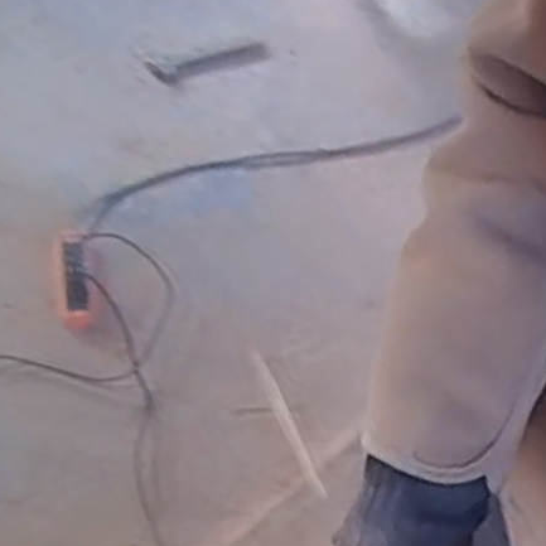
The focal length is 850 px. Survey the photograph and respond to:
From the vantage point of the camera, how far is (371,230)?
5.623 ft

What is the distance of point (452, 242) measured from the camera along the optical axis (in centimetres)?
37.6

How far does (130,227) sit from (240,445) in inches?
18.91

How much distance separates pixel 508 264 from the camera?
366 millimetres

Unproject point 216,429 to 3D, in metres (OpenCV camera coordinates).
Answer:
(-0.093, 0.254, 1.378)

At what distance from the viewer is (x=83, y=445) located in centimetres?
133.9

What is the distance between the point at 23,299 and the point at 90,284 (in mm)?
121

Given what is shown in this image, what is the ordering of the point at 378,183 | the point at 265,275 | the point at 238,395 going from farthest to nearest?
the point at 378,183 > the point at 265,275 > the point at 238,395

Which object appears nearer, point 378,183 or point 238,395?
point 238,395

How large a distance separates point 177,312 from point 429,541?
120.0cm

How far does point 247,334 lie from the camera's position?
1.51 m

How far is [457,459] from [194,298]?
1.21 meters

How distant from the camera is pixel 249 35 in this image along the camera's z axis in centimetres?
209.5

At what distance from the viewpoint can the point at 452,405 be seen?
0.36 m

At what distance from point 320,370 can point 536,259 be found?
1.13 metres

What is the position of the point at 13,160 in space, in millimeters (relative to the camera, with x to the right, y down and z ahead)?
(-526, -227, 1686)

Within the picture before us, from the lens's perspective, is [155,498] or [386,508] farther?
[155,498]

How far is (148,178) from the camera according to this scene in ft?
5.66

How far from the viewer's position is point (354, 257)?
167.8cm

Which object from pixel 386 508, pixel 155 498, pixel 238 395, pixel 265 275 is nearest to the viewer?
pixel 386 508

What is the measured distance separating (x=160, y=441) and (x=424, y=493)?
41.20 inches

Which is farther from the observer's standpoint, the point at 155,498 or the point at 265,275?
the point at 265,275

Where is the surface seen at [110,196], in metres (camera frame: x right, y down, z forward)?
(-0.331, -0.157, 1.706)
